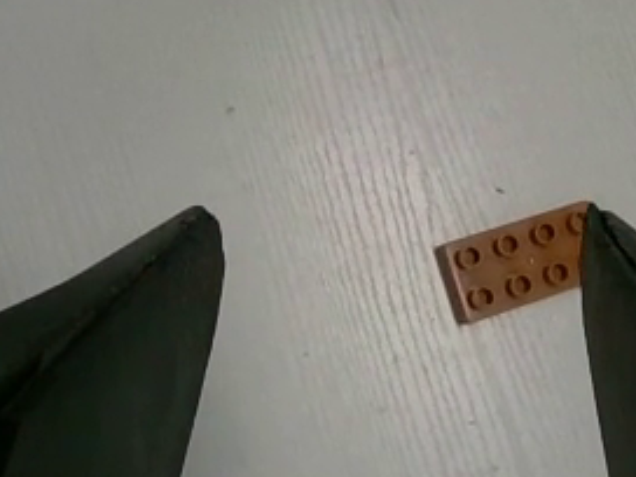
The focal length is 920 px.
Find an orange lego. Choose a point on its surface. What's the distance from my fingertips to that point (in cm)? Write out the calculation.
Where the fingertips would meet: pixel (399, 232), depth ≈ 14.9 cm
Orange lego: pixel (522, 263), depth ≈ 35.6 cm
Forward = object depth - fingertip depth = 35.6 - 14.9 = 20.7 cm
Right of the fingertips ≈ 3.9 cm
Down from the fingertips ≈ 3.5 cm
Straight-line distance = sqrt(forward^2 + right^2 + down^2) = sqrt(20.7^2 + 3.9^2 + 3.5^2) = 21.4 cm
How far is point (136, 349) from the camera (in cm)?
10.9
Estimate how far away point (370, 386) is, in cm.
33.9
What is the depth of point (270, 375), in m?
0.331
